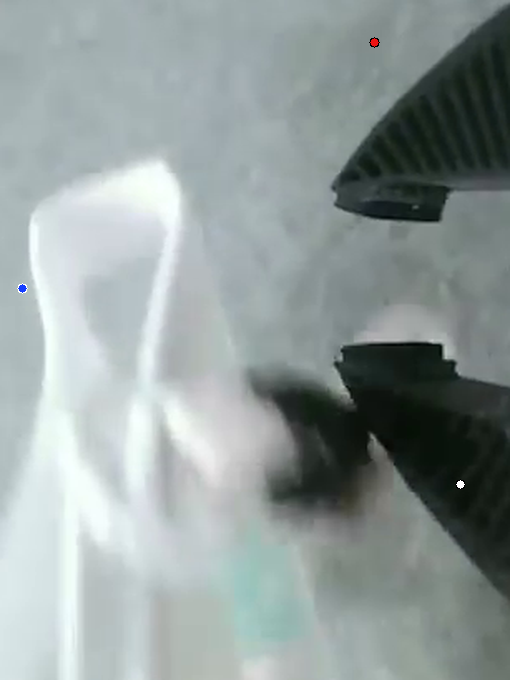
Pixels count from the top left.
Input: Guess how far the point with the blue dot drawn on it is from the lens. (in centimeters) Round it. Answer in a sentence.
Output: Seen from the camera, the point with the blue dot drawn on it lies at a depth of 39cm.
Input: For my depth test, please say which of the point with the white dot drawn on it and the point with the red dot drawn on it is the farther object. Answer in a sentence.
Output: Measured from the camera, the farther of the point with the white dot drawn on it and the point with the red dot drawn on it is the point with the red dot drawn on it.
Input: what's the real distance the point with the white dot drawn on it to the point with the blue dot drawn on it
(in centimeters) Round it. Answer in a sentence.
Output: Measured in 3D, the distance from the point with the white dot drawn on it to the point with the blue dot drawn on it is 32cm.
